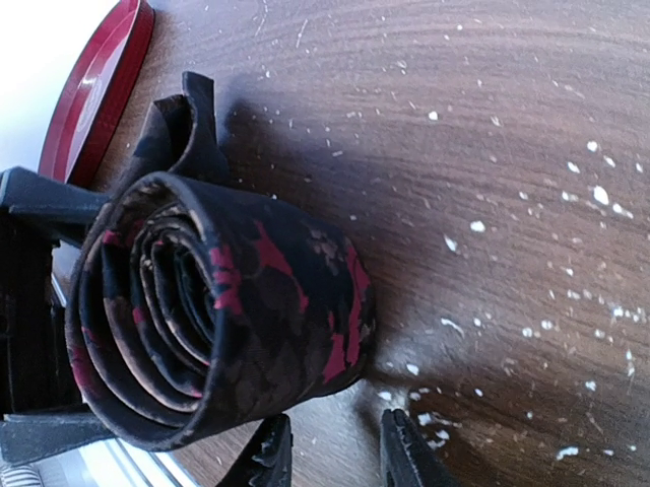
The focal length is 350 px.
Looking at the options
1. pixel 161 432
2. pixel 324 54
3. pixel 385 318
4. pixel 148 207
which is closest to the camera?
pixel 161 432

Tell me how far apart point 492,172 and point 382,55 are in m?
0.067

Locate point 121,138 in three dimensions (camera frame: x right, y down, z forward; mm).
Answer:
(-179, -88, 250)

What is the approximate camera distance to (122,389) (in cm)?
7.6

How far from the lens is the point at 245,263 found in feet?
0.209

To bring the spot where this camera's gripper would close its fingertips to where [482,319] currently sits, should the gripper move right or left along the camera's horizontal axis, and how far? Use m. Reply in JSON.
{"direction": "right", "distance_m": 0.043}

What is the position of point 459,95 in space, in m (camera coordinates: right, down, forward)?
(0.045, -0.050, 0.106)

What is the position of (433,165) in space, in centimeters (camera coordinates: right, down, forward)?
(3.4, -2.5, 10.8)

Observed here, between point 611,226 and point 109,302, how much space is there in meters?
0.148

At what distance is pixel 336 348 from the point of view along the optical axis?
0.090 meters

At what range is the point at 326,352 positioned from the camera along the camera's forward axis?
86 millimetres

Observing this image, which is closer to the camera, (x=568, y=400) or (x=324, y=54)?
(x=568, y=400)

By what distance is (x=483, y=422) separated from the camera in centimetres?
8.6

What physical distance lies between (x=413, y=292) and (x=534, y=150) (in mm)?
59

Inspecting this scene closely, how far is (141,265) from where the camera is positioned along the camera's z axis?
95 millimetres

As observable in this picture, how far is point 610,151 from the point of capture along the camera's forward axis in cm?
7.7

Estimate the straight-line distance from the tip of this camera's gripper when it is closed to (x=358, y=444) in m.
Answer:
0.023

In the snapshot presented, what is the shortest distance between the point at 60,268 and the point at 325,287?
14.62 inches

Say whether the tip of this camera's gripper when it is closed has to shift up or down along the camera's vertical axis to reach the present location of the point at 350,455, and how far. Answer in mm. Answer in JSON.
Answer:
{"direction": "down", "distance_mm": 21}

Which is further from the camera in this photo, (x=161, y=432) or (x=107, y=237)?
(x=107, y=237)

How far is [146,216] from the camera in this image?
9.0 cm

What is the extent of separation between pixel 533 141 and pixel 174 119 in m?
0.126

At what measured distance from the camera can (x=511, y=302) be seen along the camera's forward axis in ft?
0.292

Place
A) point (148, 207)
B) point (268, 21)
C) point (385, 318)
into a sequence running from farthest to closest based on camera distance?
point (268, 21)
point (385, 318)
point (148, 207)

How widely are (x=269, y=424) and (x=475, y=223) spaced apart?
0.270 feet

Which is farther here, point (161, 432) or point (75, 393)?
point (75, 393)

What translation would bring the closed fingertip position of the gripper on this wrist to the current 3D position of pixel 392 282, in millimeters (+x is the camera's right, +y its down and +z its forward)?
(19, -41, 18)
